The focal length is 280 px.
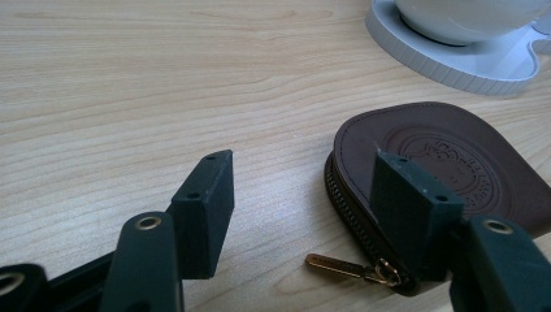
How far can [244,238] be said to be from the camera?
12.6 cm

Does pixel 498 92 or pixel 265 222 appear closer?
pixel 265 222

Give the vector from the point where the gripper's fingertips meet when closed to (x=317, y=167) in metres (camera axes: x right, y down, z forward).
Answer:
(0.014, 0.000, 0.046)

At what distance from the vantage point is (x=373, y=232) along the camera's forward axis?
0.387ft

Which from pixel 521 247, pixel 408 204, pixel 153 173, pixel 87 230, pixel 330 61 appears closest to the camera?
pixel 521 247

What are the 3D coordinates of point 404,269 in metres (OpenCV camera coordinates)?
(0.050, 0.044, 0.108)

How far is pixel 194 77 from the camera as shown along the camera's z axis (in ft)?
0.612

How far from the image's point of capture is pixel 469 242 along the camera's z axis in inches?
2.39

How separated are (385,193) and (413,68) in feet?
0.654

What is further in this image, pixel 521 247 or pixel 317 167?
pixel 317 167

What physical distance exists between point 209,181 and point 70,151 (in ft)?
0.326

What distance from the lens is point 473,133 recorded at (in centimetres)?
15.6

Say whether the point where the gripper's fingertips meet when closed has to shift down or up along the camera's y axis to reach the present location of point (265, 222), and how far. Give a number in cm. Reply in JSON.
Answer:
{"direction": "down", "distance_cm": 2.5}

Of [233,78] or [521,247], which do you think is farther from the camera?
[233,78]

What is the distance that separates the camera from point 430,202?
2.64 inches

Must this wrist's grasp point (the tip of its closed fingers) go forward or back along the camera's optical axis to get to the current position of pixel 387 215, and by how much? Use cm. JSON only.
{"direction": "back", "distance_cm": 2.6}

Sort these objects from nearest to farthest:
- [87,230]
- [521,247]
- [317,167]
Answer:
[521,247] < [87,230] < [317,167]

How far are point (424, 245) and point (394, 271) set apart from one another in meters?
0.049

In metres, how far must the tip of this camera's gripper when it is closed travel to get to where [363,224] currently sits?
0.038

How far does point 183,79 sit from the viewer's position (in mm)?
183

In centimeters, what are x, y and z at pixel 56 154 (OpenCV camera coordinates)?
(-10.5, -0.1, 13.5)

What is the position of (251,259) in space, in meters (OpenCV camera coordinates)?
(-0.010, 0.045, 0.121)

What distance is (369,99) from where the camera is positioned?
0.207 meters

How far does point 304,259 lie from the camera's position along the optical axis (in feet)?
0.411

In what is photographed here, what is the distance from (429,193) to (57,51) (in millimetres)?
221

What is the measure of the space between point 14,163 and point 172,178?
0.070 m

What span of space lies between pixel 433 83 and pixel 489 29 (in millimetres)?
59
